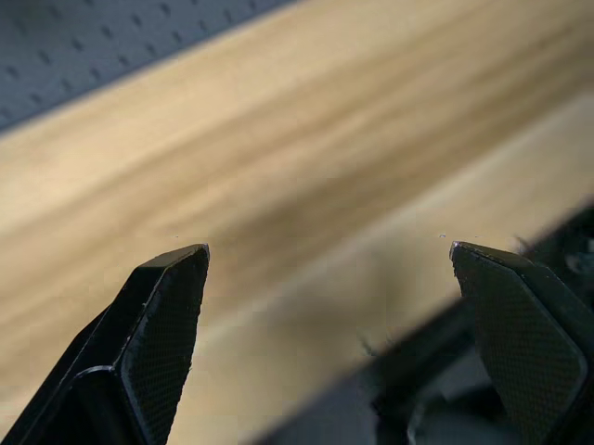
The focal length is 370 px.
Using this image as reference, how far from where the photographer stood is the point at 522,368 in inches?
2.77

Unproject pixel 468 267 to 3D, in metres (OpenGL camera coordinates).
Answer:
(0.045, -0.011, -0.095)

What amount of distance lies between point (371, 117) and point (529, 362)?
0.190 metres

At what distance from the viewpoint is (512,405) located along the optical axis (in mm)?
74

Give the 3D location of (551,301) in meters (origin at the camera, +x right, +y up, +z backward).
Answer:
(0.047, -0.014, -0.066)

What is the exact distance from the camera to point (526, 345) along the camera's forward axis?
0.227 ft

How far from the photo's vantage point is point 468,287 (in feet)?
0.315

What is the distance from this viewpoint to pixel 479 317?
9.0 centimetres

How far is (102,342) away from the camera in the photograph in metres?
0.061

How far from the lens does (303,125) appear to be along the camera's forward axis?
238 mm

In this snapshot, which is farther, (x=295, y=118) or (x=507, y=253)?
(x=295, y=118)

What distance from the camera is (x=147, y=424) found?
0.065 meters

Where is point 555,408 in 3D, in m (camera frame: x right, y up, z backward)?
(0.044, -0.031, -0.061)

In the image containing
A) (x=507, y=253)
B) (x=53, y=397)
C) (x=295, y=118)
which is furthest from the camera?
(x=295, y=118)

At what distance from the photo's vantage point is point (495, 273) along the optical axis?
8.2 cm

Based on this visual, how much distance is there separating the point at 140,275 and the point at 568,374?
0.080m

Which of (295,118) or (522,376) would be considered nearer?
(522,376)

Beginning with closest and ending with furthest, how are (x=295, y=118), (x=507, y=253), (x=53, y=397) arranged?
(x=53, y=397) < (x=507, y=253) < (x=295, y=118)

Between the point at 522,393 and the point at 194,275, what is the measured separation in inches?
2.96

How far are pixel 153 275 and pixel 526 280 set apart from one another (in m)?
0.075

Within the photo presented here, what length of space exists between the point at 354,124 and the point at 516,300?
0.585 feet

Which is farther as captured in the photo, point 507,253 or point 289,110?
point 289,110

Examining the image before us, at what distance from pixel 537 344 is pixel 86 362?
3.09 inches
